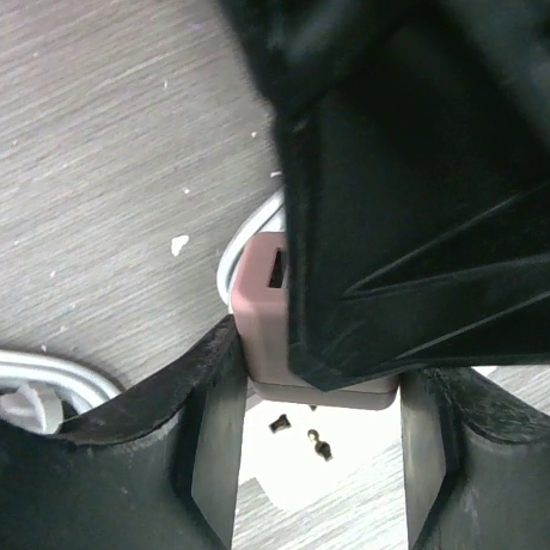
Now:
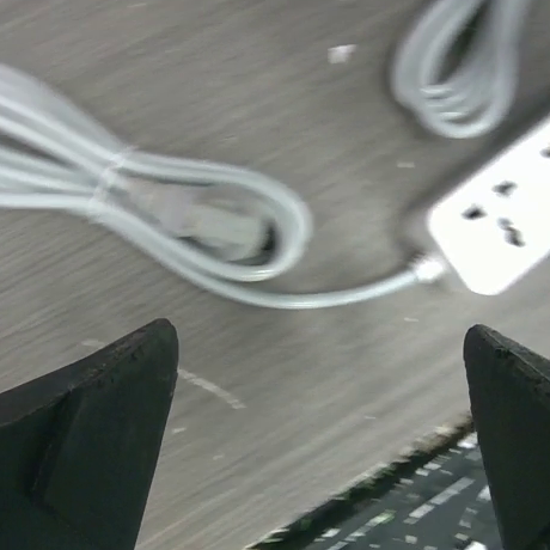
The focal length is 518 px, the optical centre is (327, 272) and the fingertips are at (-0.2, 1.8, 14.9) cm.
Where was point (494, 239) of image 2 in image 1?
[303, 451]
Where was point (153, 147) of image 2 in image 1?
out of view
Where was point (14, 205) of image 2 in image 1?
out of view
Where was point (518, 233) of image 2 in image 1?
[325, 445]
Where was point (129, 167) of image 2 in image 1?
out of view
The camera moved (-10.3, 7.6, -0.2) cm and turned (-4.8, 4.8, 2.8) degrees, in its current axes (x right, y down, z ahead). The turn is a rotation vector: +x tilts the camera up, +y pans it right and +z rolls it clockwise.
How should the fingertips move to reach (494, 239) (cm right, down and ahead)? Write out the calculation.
Match in image 1: (303, 451)
Lens distortion: small
Without the rotation = (303, 451) rotated by (4.8, -4.8, -2.8) degrees = (268, 407)
Shift in x = 268 - 494 = -226 px
Pixels from centre = 268 - 327 = -59 px
Depth = (focal length * move right - pixels from centre * move ahead) / shift = (518 * (-10.3) - (-59) * (-0.2)) / (-226) = (-5335.4 - 11.8) / (-226) = -5347.2 / (-226) = 23.7 cm
Right of the camera = (x - centre x) * depth / focal length = (494 - 327) * 23.7 / 518 = 7.6 cm
Down from the camera = (y - centre y) * depth / focal length = (239 - 272) * 23.7 / 518 = -1.5 cm
From the fingertips = (right, down, depth) - fingertips = (7.6, -1.5, 23.7) - (-0.2, 1.8, 14.9) = (7.8, -3.3, 8.8) cm
Between the fingers? no
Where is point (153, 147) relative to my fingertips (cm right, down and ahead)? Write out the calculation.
Match in image 1: out of view, so can't triangulate
Depth ~ 23.9 cm
Right of the camera = (x - centre x) * depth / focal length = (153 - 327) * 23.9 / 518 = -8.0 cm
Down from the camera = (y - centre y) * depth / focal length = (147 - 272) * 23.9 / 518 = -5.8 cm
From the fingertips = (right, down, depth) - fingertips = (-8.0, -5.8, 23.9) - (-0.2, 1.8, 14.9) = (-7.8, -7.6, 9.0) cm
Between the fingers? no
